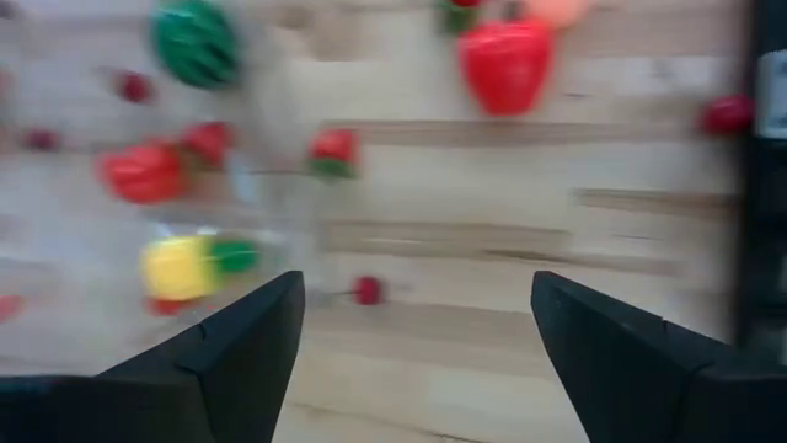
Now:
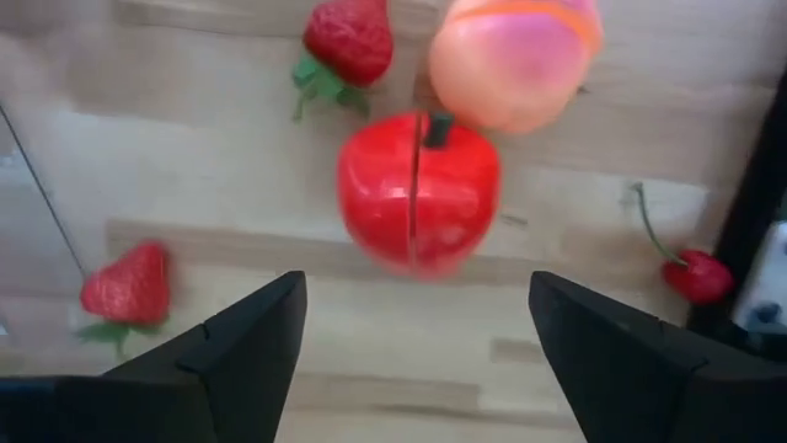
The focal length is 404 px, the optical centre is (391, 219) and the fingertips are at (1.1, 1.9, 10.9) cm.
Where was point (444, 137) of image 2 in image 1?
[517, 14]
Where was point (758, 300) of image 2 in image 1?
[775, 112]
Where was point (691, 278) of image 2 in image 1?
[717, 111]
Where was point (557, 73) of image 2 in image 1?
out of view
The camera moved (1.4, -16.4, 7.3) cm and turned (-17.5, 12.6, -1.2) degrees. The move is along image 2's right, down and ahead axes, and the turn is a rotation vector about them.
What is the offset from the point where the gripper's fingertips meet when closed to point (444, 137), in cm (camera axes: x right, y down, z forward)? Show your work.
In image 1: (517, 14)
Lens distortion: small
Corrected for the turn = (517, 14) rotated by (17.5, -12.6, 1.2) degrees = (448, -157)
Shift in y = -157 - 137 = -294 px
Pixels from centre = -157 - 219 = -376 px
Depth = (focal length * move down - pixels from centre * move ahead) / shift = (404 * (-16.4) - (-376) * 7.3) / (-294) = (-6625.6 - (-2744.8)) / (-294) = -3880.8 / (-294) = 13.2 cm
Right of the camera = (x - centre x) * depth / focal length = (444 - 391) * 13.2 / 404 = 1.7 cm
Down from the camera = (y - centre y) * depth / focal length = (137 - 219) * 13.2 / 404 = -2.7 cm
Offset = (right, down, depth) - fingertips = (1.7, -2.7, 13.2) - (1.1, 1.9, 10.9) = (0.6, -4.6, 2.3) cm
Would the fingertips close on that exact spot? no
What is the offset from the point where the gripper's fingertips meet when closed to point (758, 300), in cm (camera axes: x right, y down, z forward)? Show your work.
In image 1: (775, 112)
Lens distortion: small
Corrected for the turn = (775, 112) rotated by (17.5, -12.6, 1.2) degrees = (670, 3)
Shift in y = 3 - 300 = -297 px
Pixels from centre = 3 - 219 = -216 px
Depth = (focal length * move down - pixels from centre * move ahead) / shift = (404 * (-16.4) - (-216) * 7.3) / (-297) = (-6625.6 - (-1576.8)) / (-297) = -5048.8 / (-297) = 17.0 cm
Right of the camera ≈ 15.7 cm
Down from the camera ≈ 3.5 cm
Offset = (right, down, depth) - fingertips = (15.7, 3.5, 17.0) - (1.1, 1.9, 10.9) = (14.6, 1.6, 6.1) cm
Would the fingertips close on that exact spot? no
